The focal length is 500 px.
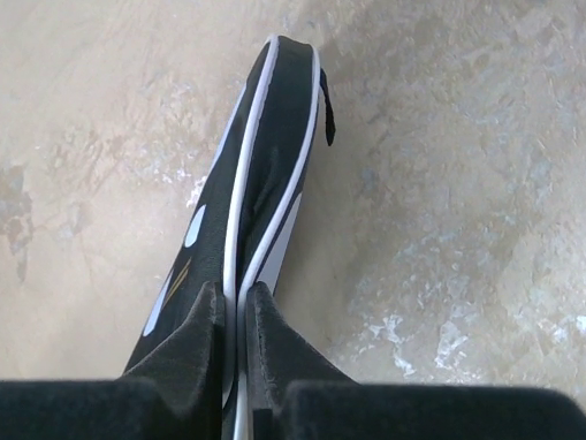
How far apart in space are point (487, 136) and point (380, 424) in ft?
0.97

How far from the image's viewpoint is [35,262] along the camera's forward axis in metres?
0.46

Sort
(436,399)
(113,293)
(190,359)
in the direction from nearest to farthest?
1. (436,399)
2. (190,359)
3. (113,293)

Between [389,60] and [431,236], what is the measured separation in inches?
4.37

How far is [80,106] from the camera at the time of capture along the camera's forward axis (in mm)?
411

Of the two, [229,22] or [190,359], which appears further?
[229,22]

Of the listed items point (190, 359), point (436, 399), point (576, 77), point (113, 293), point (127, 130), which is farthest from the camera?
point (113, 293)

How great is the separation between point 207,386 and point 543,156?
0.898ft

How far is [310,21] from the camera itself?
1.080 ft

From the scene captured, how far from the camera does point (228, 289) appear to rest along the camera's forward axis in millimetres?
130

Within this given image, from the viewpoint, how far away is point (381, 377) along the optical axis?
0.35 metres

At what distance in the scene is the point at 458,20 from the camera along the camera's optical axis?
0.979 ft

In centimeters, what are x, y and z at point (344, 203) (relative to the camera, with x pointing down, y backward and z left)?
(-1.1, -33.9, -3.3)

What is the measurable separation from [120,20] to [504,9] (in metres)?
0.27

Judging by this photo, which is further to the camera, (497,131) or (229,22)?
(229,22)

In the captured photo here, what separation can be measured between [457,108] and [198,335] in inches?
9.95

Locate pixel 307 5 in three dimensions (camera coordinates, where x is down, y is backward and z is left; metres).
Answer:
(-0.137, -0.328, -0.009)

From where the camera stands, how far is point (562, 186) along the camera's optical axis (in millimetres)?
292

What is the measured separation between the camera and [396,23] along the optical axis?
0.31m

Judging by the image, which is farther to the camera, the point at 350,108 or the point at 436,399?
the point at 350,108

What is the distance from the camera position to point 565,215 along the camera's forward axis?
0.29m

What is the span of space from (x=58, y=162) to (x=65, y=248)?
0.08 metres

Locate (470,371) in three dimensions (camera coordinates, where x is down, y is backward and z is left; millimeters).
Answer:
(97, -326, -112)
